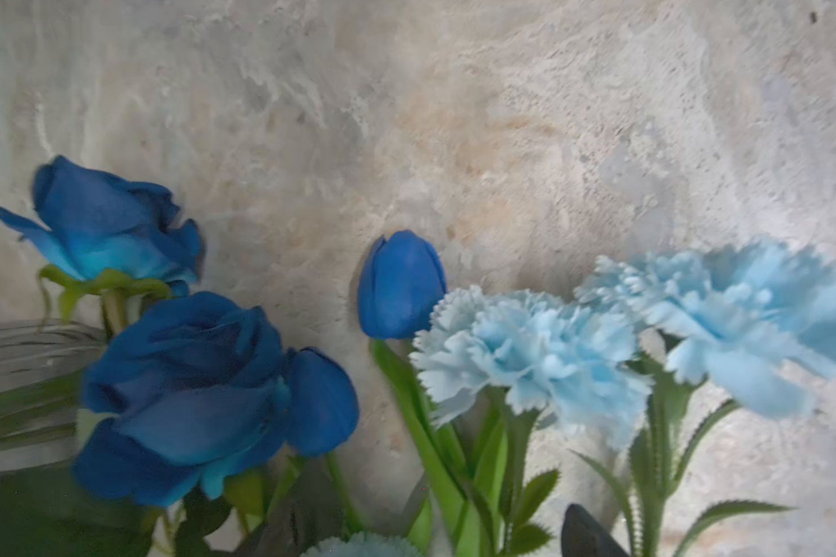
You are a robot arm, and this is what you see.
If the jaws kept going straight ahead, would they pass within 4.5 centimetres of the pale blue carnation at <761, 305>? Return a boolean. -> False
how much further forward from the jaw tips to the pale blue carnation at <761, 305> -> Around 1.7 centimetres forward.
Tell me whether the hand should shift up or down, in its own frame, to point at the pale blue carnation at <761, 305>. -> The gripper should go up.
